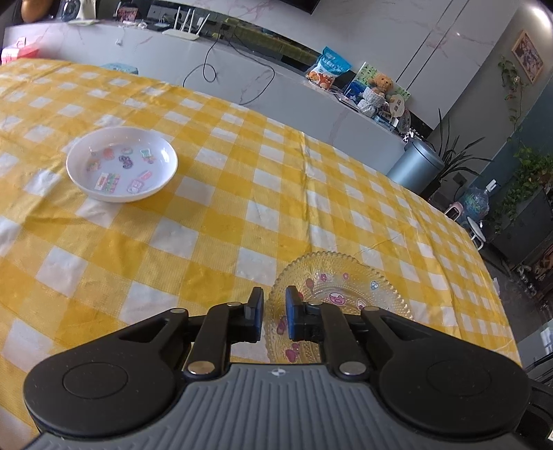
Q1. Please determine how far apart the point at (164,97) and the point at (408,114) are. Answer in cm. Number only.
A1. 168.1

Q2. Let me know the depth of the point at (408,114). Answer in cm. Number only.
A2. 146.1

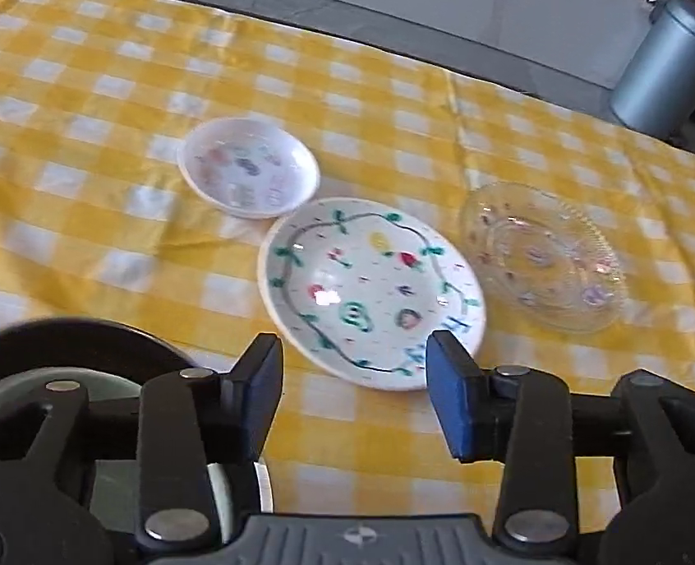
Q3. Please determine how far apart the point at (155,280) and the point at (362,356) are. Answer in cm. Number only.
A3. 12.6

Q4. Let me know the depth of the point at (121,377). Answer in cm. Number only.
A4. 20.4

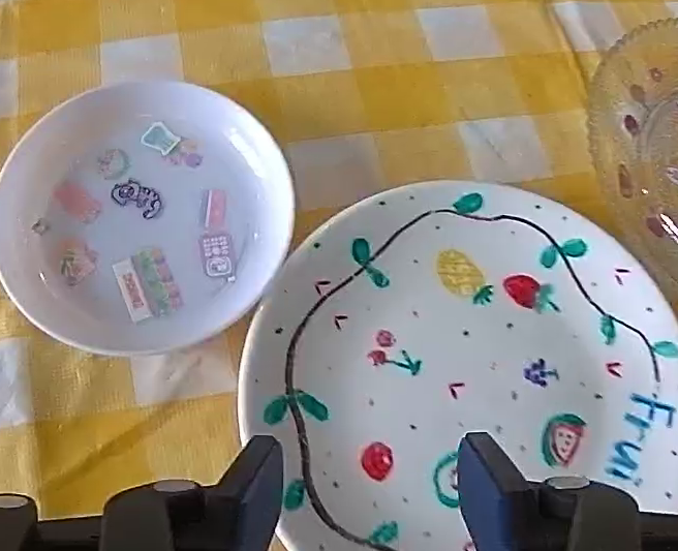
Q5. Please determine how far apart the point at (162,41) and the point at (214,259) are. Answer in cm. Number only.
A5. 9.3

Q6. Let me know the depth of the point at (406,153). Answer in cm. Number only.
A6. 26.7

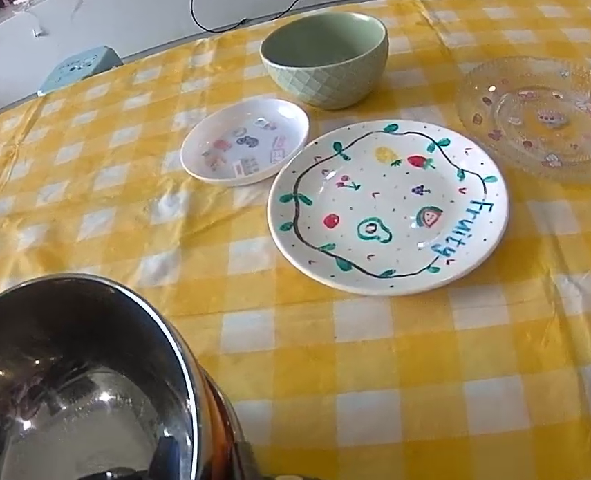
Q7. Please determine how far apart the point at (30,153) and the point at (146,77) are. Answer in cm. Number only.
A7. 14.4

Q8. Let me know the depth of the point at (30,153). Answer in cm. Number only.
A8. 47.9

